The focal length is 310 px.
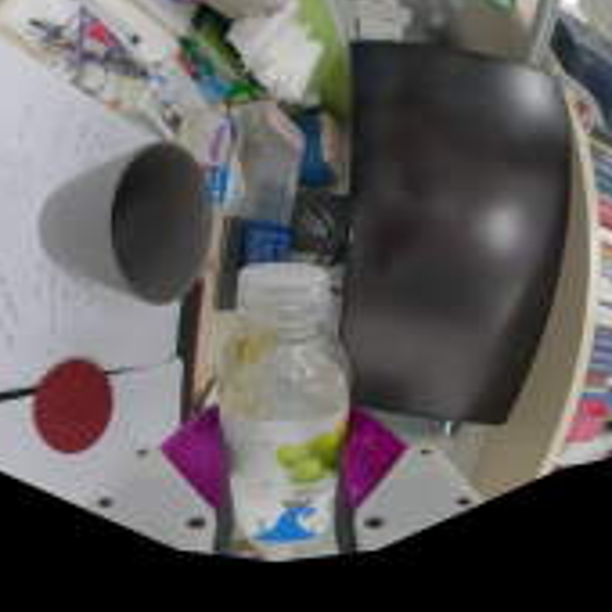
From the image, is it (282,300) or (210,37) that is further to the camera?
(210,37)

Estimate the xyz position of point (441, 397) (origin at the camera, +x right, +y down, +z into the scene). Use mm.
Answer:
(215, 149, 452)

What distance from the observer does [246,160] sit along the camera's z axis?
341mm

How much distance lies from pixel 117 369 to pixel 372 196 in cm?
35.8

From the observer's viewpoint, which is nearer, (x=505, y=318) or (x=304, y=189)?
(x=505, y=318)

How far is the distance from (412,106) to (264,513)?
0.432 metres

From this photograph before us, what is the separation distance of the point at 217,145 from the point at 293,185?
16.2 centimetres

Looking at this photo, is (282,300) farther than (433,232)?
No

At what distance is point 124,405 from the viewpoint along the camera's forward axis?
0.252m

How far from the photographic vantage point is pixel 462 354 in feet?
1.378

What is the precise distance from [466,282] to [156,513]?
0.421 m

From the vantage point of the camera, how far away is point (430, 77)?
30.3cm

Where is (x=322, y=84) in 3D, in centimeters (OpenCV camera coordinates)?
(3.4, -35.8, 42.1)

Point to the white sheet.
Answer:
(1,192)

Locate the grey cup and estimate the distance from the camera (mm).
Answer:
(135, 214), 191 mm

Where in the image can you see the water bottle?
(289, 408)

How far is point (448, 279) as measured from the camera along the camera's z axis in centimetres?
39.2

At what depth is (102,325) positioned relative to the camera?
0.723 ft

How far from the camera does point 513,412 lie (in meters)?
0.420

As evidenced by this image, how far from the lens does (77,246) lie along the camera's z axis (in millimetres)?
122
